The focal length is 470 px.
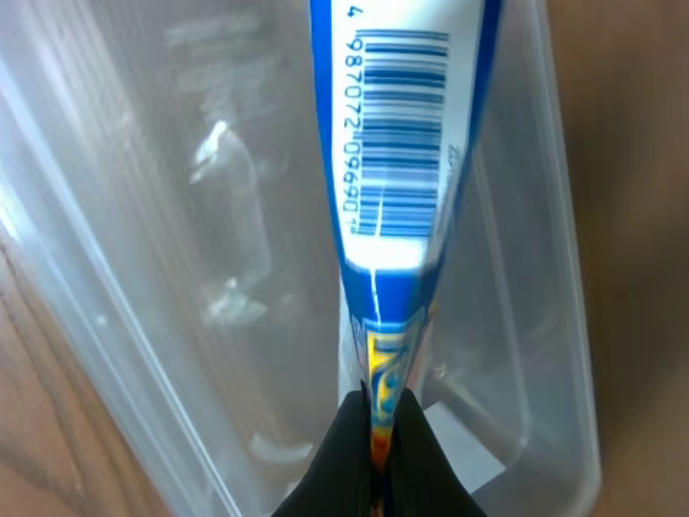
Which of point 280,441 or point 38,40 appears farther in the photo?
point 280,441

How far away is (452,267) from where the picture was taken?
24.3cm

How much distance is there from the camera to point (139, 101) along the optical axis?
196 mm

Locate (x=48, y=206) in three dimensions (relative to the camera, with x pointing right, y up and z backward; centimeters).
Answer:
(-12.3, 2.2, -20.2)

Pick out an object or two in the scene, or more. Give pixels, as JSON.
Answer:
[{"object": "barcode", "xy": [391, 144]}]

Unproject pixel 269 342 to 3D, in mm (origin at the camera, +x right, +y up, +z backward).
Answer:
(-37, -42, -238)

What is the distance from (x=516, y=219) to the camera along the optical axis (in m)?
0.24

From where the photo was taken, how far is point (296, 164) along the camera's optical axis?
21.4cm

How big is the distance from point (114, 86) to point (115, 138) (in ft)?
0.07

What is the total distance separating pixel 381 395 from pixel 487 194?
0.18 metres

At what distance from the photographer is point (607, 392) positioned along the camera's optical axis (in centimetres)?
29.1

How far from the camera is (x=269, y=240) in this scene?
0.22 meters

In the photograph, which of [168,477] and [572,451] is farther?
[572,451]

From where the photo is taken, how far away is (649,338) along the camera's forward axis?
0.932ft

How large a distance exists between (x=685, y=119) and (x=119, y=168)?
0.948ft

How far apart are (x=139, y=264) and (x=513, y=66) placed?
198 millimetres

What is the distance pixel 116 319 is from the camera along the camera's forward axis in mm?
220

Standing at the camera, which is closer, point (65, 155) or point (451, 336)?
point (65, 155)
